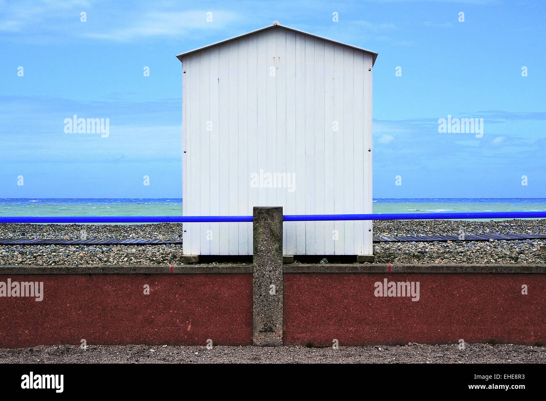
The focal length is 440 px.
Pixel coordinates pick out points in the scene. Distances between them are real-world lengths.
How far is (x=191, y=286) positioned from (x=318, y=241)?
2103 mm

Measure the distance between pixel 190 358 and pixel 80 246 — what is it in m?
8.02

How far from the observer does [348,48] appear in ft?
20.3

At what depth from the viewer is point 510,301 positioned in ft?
14.7

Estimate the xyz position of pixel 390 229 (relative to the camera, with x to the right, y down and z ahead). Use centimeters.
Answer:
(508, 126, 1914)

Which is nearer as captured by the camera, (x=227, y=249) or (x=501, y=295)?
(x=501, y=295)

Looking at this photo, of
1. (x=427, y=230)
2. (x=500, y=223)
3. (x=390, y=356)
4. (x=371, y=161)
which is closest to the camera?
(x=390, y=356)

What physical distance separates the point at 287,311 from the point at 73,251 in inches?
281

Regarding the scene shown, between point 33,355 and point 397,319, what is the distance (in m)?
3.65

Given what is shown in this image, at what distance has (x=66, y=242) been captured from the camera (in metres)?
11.9

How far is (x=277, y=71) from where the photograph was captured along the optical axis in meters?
6.15

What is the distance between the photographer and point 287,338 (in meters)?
4.53

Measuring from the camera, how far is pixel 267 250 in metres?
4.48

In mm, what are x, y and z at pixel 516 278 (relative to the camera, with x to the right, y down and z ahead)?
(2450, 788, 4453)

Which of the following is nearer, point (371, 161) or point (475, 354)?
point (475, 354)

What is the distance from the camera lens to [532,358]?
13.8 ft

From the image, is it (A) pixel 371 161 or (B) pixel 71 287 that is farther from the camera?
(A) pixel 371 161

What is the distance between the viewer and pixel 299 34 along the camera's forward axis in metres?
6.21

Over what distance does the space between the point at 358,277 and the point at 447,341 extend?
1120 millimetres

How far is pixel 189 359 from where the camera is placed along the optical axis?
13.9ft

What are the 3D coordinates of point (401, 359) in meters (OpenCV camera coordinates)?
(1.22, 1.51, 4.20)

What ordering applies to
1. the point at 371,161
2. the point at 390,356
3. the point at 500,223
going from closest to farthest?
the point at 390,356 → the point at 371,161 → the point at 500,223
